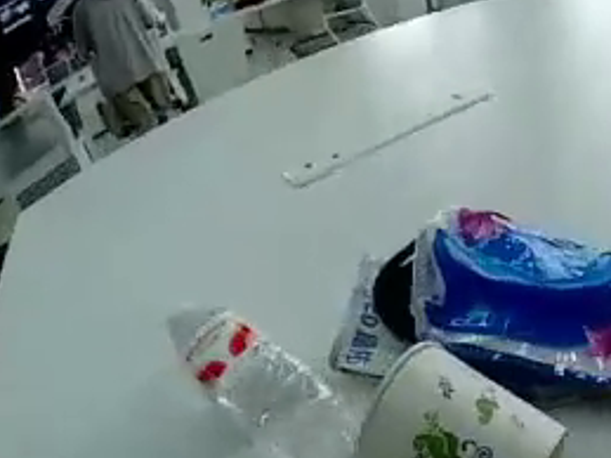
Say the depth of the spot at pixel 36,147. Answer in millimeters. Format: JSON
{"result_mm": 2233}
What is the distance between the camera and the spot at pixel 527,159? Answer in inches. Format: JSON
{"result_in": 17.9}
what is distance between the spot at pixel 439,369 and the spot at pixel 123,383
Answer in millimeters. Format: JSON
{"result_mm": 284}
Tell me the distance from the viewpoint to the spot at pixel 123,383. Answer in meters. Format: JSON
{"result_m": 0.385}
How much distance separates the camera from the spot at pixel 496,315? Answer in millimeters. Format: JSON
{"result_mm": 255}
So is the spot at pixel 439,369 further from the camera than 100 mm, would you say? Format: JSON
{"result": true}
